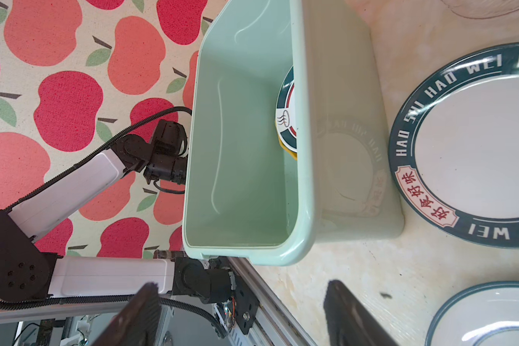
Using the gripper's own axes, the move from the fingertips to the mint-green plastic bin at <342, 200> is 9.3 cm to the right, 5.3 cm down and 12.2 cm forward.
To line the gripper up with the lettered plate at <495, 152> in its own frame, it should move 24.8 cm to the right and 2.6 cm down.
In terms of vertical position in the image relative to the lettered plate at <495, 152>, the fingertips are further down.
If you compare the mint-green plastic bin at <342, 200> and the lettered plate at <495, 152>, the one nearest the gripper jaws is the mint-green plastic bin.
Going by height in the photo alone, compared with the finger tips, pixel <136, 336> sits lower.
